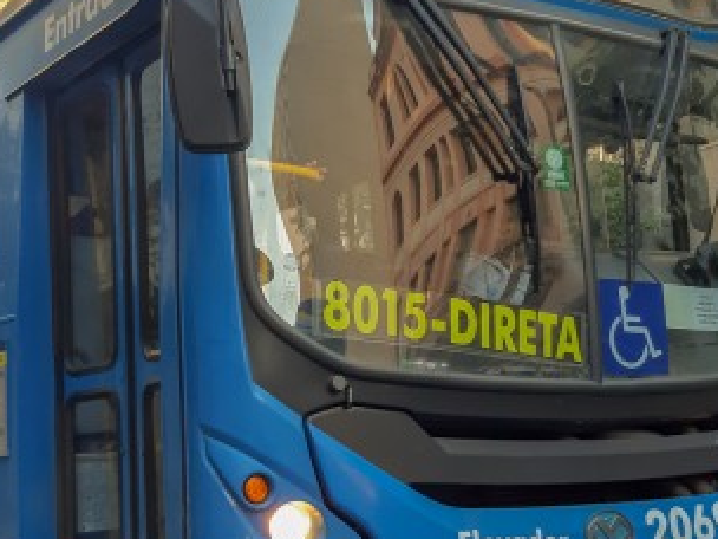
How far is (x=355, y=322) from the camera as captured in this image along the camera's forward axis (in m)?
4.59

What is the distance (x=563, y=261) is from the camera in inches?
198

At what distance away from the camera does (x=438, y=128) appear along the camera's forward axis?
194 inches

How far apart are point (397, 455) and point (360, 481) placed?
0.15m

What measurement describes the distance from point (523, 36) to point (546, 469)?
4.97 ft

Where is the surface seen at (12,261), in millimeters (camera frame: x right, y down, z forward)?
(-1309, -32, 5619)

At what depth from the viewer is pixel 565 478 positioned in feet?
15.7

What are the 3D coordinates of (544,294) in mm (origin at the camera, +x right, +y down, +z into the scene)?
(604, 82, 4969)

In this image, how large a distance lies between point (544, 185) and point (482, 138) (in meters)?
0.27

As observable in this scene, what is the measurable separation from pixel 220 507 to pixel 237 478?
0.10 meters

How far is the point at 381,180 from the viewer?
4771 mm

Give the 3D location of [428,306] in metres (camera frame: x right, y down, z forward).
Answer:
(0.22, 0.11, 4.73)

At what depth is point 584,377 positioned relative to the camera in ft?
16.2

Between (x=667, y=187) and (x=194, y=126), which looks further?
(x=667, y=187)

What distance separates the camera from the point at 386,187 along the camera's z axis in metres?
4.78

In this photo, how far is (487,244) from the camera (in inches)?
193

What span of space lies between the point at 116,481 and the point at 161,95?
1.33 metres

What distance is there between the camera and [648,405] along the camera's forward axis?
510cm

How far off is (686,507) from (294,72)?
1947mm

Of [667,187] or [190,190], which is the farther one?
[667,187]

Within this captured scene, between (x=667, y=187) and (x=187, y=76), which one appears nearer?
(x=187, y=76)
